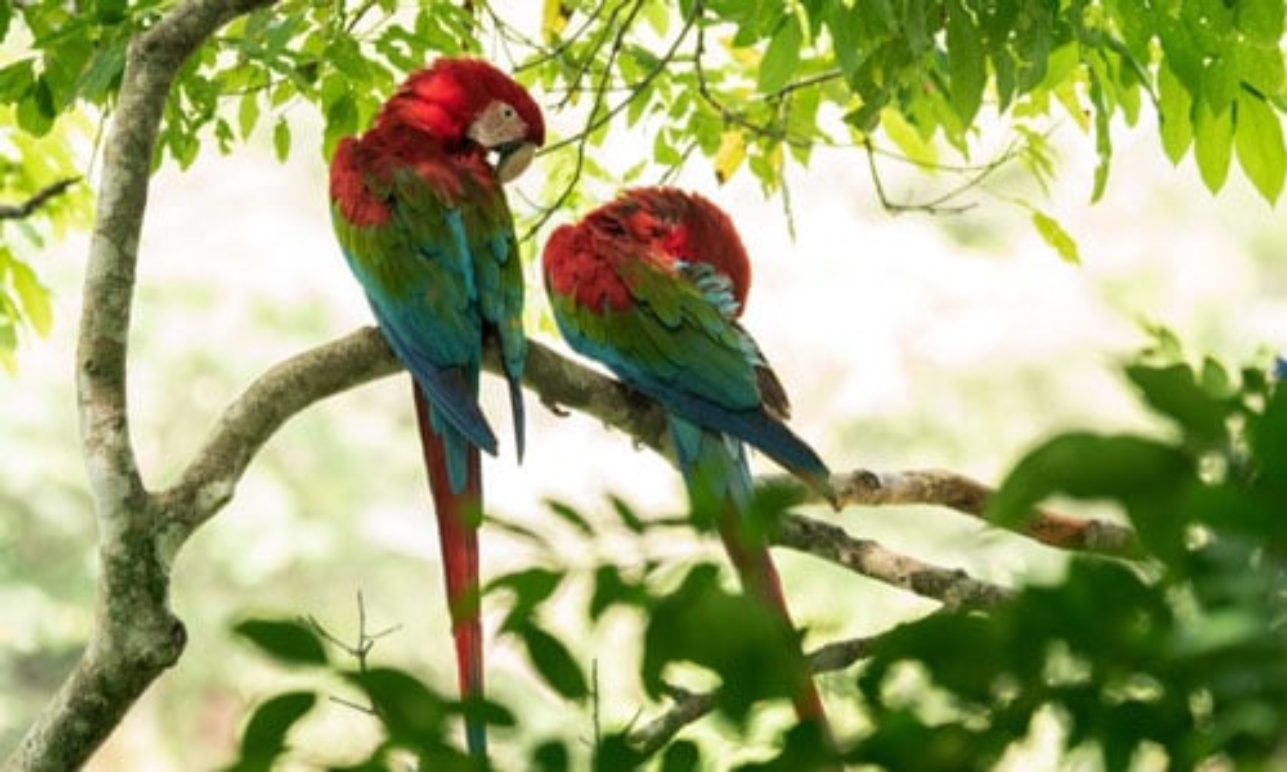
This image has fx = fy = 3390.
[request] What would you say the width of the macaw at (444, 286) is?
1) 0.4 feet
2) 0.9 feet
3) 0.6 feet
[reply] 3
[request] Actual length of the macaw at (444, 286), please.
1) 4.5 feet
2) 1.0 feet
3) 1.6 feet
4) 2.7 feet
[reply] 4
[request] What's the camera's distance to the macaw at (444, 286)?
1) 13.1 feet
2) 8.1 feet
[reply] 1
